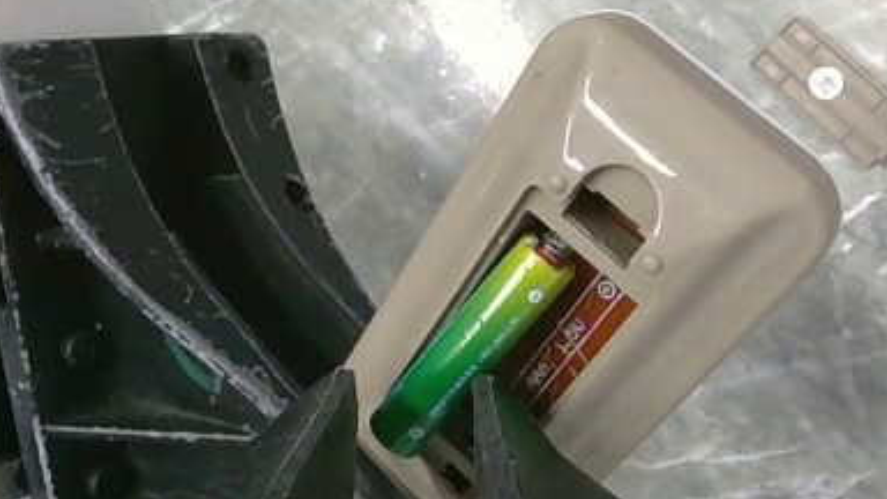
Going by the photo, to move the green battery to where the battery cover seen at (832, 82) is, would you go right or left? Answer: right
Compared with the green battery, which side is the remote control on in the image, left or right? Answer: right
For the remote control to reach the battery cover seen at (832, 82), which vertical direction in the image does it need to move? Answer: up
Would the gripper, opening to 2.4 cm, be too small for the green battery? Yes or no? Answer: No.
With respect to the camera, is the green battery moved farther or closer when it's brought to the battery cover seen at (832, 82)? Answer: farther
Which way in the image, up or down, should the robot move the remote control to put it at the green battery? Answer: down
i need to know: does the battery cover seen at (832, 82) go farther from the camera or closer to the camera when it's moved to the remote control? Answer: closer
